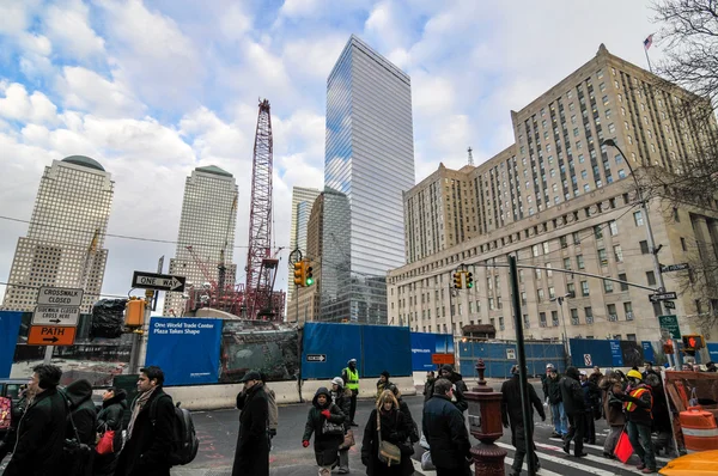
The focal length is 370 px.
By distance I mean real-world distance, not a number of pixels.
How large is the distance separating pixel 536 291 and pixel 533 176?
3042 centimetres

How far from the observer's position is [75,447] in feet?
14.4

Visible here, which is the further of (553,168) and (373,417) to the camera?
(553,168)

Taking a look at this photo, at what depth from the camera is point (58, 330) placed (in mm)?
7484

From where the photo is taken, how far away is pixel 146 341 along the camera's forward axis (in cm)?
1537

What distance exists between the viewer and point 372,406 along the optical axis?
1606 centimetres

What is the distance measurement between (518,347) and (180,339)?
47.7ft

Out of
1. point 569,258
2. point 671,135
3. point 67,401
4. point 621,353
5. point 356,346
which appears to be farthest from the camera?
point 671,135

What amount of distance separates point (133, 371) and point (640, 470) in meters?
11.6

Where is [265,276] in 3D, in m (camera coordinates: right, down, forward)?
(-16.77, 6.94, 66.62)

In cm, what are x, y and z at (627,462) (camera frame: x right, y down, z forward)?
(585, 489, 813)

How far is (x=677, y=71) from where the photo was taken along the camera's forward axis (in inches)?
387

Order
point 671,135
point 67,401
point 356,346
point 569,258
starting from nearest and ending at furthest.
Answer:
point 67,401
point 356,346
point 569,258
point 671,135

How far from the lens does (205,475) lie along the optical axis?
7.21 metres

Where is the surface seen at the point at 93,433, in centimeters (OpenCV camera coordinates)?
(-344, 254, 484)

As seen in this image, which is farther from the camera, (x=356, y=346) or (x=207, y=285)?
(x=207, y=285)

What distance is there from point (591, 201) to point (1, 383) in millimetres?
61290

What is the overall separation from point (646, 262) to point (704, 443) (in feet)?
157

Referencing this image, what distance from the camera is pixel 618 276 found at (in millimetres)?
48781

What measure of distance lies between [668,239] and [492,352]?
29788mm

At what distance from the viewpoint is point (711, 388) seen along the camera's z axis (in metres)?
8.24

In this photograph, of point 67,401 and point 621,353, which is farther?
point 621,353

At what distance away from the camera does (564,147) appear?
236 feet
